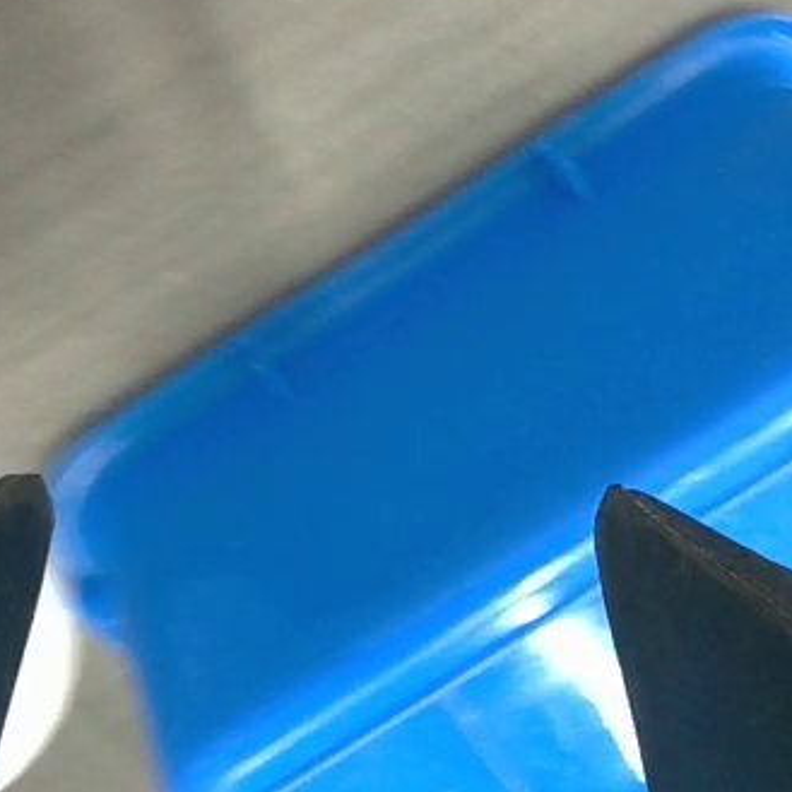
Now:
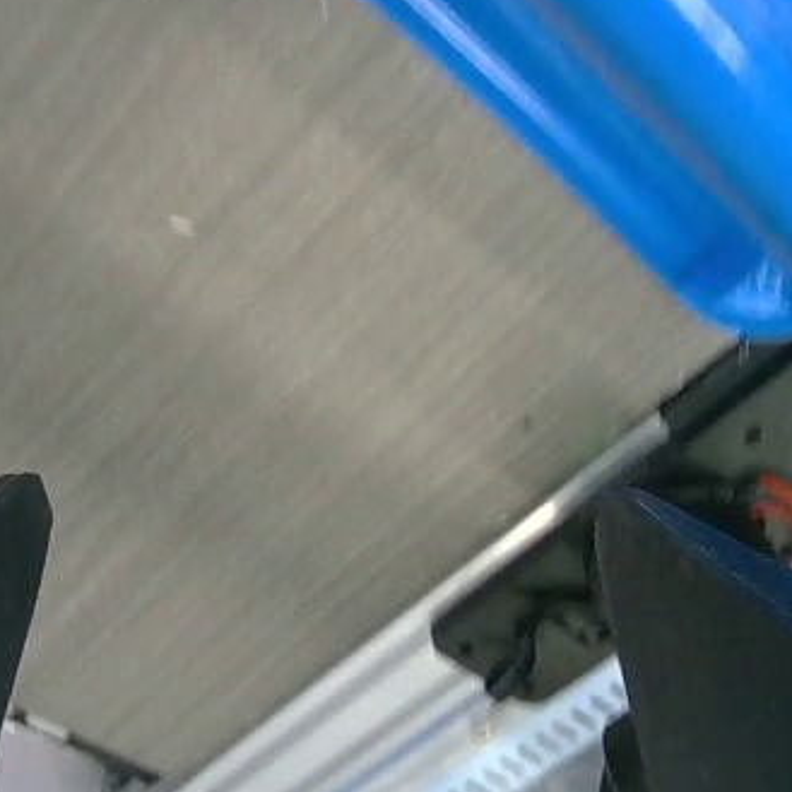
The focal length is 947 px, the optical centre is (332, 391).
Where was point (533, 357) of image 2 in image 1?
out of view
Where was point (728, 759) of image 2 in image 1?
on the gripper
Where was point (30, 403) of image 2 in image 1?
out of view
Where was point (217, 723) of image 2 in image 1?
out of view
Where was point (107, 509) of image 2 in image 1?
out of view
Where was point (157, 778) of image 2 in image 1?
out of view
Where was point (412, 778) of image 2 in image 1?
out of view
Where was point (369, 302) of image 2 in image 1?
out of view
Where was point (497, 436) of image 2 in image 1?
out of view
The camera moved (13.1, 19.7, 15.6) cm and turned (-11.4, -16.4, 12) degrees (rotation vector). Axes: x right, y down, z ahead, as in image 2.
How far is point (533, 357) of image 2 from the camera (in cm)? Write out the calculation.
In image 1: out of view, so can't triangulate
Estimated depth ~ 32.0 cm
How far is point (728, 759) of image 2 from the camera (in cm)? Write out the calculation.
In image 1: it moves with the camera, so can't triangulate
Estimated depth ~ 10.1 cm
